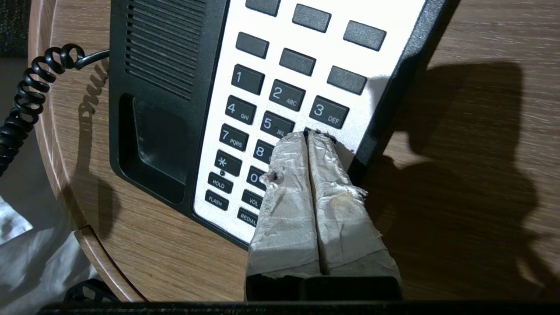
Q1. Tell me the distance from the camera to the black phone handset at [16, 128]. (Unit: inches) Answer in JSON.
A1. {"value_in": 7.7}

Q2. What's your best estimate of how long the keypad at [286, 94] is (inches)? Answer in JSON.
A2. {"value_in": 0.6}

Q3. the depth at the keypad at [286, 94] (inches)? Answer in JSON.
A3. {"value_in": 5.0}

